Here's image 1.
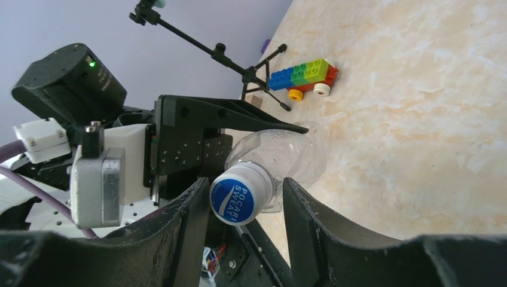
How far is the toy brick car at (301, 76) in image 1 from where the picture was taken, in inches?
approximately 17.8 inches
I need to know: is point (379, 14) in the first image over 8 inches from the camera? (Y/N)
Y
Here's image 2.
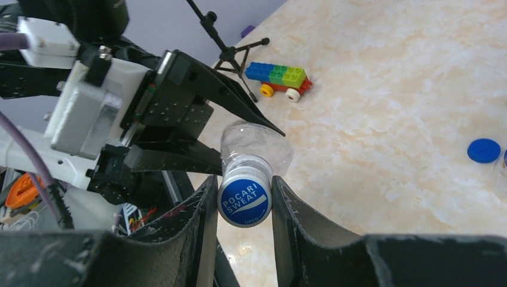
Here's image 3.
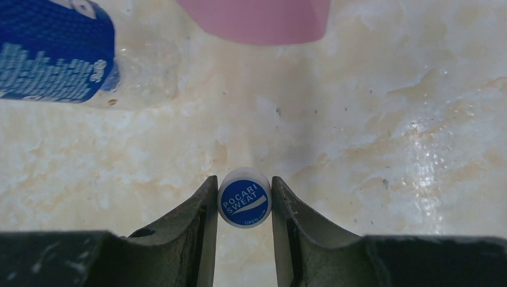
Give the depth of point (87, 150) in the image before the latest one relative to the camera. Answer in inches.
approximately 5.7 inches
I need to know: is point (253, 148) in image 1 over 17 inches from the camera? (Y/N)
N
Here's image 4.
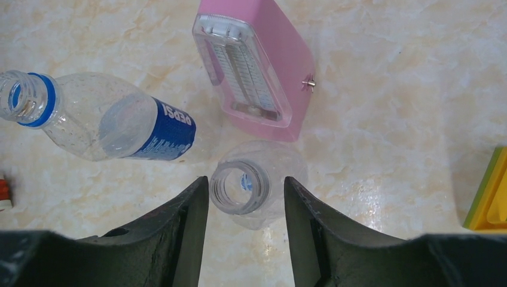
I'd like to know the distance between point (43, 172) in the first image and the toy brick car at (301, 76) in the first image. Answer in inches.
approximately 15.1 inches
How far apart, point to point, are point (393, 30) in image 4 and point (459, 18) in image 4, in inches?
approximately 2.8 inches
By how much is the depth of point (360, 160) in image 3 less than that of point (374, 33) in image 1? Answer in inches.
9.9 inches
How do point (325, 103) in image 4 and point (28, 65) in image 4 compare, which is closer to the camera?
point (325, 103) in image 4
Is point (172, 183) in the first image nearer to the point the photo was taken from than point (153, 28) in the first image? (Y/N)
Y
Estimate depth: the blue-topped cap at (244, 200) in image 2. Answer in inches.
approximately 5.2 inches
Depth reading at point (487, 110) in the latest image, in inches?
approximately 11.4 inches
